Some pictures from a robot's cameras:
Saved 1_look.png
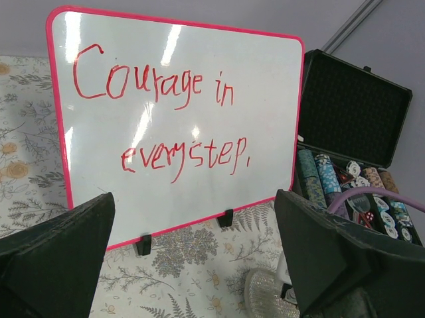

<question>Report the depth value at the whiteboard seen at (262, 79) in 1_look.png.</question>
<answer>48 cm</answer>
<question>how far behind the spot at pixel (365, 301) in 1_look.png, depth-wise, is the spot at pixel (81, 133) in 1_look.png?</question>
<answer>26 cm</answer>
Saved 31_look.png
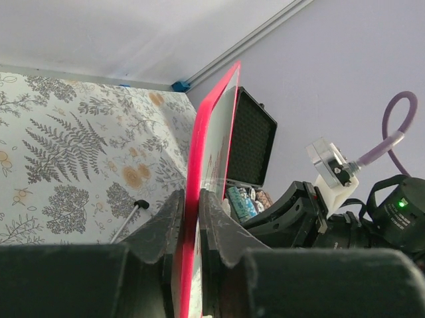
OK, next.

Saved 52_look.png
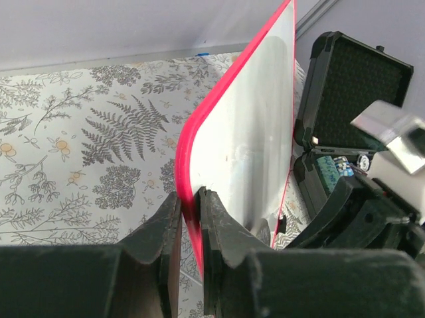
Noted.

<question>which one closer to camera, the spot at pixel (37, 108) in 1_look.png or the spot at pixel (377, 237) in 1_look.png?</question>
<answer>The spot at pixel (377, 237) in 1_look.png</answer>
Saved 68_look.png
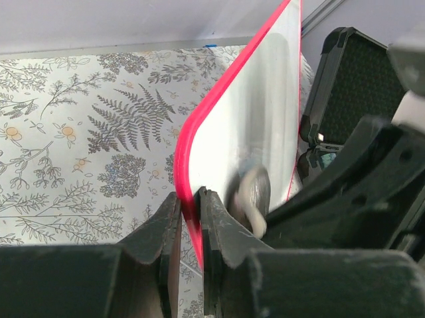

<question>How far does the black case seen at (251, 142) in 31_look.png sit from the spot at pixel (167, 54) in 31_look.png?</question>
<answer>32 cm</answer>
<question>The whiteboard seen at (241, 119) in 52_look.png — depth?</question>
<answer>20 cm</answer>
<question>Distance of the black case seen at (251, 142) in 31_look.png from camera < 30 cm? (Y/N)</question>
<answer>N</answer>
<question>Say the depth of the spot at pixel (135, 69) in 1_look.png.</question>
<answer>35 cm</answer>
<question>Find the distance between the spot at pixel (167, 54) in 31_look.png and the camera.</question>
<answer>65 cm</answer>
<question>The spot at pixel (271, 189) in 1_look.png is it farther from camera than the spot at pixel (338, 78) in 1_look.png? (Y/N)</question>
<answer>N</answer>
